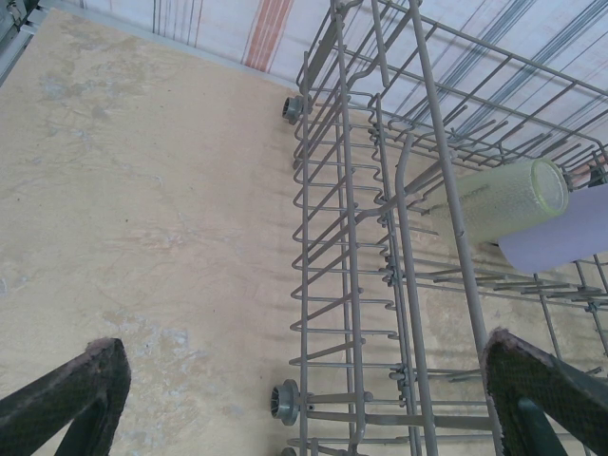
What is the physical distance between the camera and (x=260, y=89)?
0.490 metres

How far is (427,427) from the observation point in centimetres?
15.8

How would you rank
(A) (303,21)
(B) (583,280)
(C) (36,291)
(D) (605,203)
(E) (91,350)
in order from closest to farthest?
(E) (91,350) < (C) (36,291) < (D) (605,203) < (A) (303,21) < (B) (583,280)

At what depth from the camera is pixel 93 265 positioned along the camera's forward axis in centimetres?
32.3

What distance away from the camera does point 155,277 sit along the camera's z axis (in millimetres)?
337

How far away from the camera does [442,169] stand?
7.04 inches

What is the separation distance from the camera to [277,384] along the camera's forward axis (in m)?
0.335

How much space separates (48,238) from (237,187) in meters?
0.183

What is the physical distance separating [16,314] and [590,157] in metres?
0.785

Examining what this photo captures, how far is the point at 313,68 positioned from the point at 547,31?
0.313 metres

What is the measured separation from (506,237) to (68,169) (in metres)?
0.485

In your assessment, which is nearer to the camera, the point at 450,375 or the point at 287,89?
the point at 450,375

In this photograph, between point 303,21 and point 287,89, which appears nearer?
point 303,21

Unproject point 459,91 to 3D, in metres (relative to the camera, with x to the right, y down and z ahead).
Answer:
(0.232, -0.195, 0.535)

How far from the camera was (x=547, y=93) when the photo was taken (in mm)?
536

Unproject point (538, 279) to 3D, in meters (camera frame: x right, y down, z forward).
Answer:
(0.332, 0.075, 0.511)

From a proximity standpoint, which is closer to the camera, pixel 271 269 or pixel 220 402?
pixel 220 402

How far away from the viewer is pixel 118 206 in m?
0.354

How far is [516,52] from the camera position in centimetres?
48.6

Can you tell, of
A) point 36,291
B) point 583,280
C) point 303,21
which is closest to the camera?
point 36,291

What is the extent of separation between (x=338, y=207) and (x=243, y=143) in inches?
5.38

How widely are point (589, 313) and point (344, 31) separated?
20.71 inches

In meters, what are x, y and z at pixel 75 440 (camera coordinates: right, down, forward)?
(-0.049, 0.047, 0.080)
